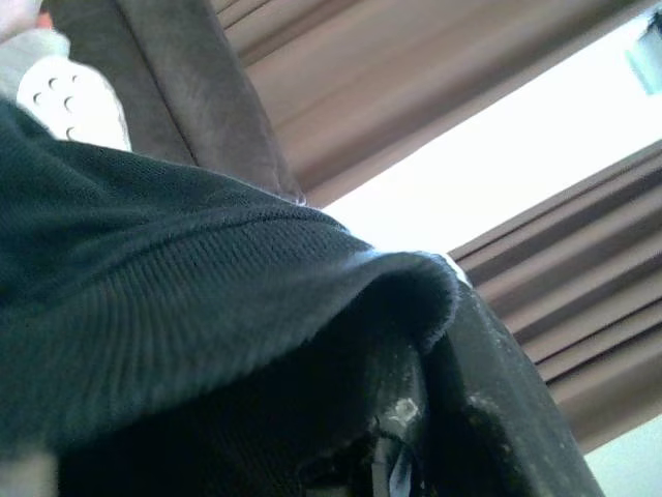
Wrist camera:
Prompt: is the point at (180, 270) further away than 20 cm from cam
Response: No.

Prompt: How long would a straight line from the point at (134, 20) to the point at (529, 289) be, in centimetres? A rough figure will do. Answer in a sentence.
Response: The segment joining the point at (134, 20) and the point at (529, 289) has a length of 108 cm.

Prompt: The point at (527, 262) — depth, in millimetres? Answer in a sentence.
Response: The point at (527, 262) sits 973 mm from the camera.

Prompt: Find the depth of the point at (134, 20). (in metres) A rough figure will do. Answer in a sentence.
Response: The estimated depth of the point at (134, 20) from the camera is 0.93 m.

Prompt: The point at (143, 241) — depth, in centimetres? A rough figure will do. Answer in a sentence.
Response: In this image, the depth of the point at (143, 241) is roughly 7 cm.

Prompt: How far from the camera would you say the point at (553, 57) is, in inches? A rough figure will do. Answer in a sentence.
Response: The distance between the lens and the point at (553, 57) is 41 in.

